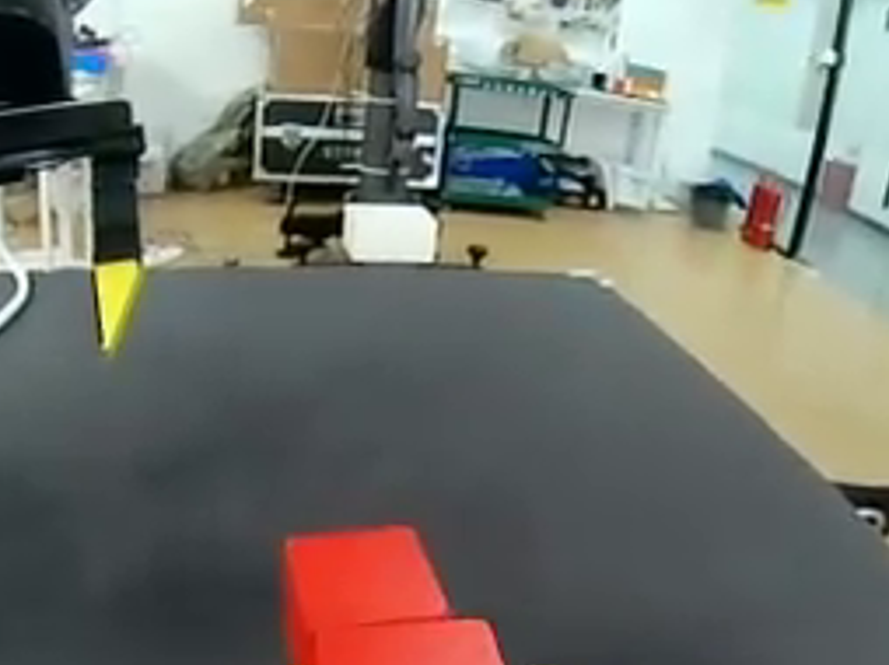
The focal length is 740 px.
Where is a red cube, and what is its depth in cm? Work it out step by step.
Location: (362, 579)
Endpoints: (286, 605), (439, 588)
Span in the image = sqrt((439 - 286)^2 + (605 - 588)^2) = 154 px
Real span ≈ 3.2 cm
Depth = focal length * real span / span in the image = 740 * 3.2 / 154 = 15.4 cm
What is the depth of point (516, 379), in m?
0.511
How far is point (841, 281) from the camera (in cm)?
394.2
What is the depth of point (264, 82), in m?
3.885
